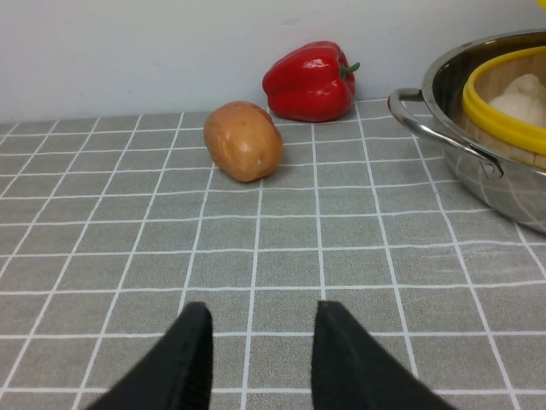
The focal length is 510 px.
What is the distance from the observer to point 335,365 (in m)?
0.095

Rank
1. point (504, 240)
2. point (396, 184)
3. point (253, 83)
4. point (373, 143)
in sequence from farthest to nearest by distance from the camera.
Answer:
point (253, 83)
point (373, 143)
point (396, 184)
point (504, 240)

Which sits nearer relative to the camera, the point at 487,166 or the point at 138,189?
the point at 487,166

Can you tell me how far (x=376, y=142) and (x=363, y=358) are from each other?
16.34 inches

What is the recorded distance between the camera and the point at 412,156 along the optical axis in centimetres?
46.5

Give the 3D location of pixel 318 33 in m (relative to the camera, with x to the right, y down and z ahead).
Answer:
(0.046, -0.173, 0.526)

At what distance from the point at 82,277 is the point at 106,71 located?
0.269 meters

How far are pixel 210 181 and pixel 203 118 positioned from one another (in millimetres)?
125

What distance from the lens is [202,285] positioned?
350 millimetres

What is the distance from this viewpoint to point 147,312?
0.332 m

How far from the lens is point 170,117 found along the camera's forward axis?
56.0 centimetres

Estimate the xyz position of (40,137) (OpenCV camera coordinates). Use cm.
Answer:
(-24.7, -7.2, 53.8)

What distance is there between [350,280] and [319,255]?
31mm

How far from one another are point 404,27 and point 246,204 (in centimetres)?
25.5

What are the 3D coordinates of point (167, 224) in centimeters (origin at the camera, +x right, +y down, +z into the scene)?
(-8.4, 1.5, 40.7)

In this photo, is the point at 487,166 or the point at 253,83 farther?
the point at 253,83

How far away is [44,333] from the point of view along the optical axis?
1.052ft

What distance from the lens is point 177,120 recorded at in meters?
0.551

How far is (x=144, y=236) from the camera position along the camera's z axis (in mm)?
396

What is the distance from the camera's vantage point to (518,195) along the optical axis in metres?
0.339

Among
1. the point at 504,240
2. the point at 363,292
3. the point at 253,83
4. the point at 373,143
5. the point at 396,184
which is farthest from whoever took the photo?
the point at 253,83

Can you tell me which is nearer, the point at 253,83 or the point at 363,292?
the point at 363,292

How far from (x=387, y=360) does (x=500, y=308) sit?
261 mm
